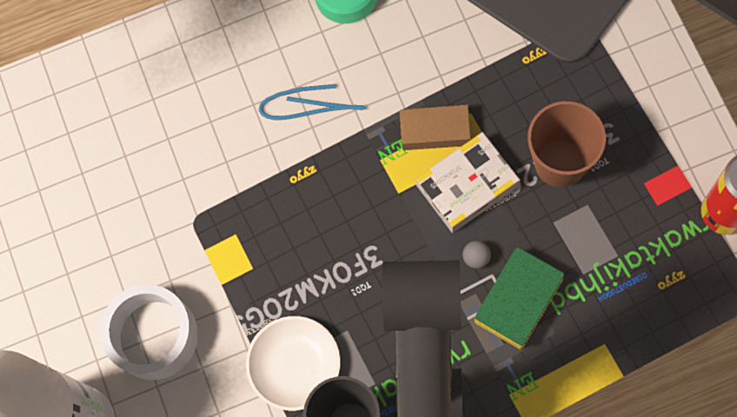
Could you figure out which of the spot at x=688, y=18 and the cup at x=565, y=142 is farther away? the spot at x=688, y=18
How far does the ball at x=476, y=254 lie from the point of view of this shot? 1.36 m
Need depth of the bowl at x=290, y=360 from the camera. 1.37 m
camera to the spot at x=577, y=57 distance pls 1.43 m
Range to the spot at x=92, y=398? 1.30 m
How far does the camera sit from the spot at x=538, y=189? 1.40 m
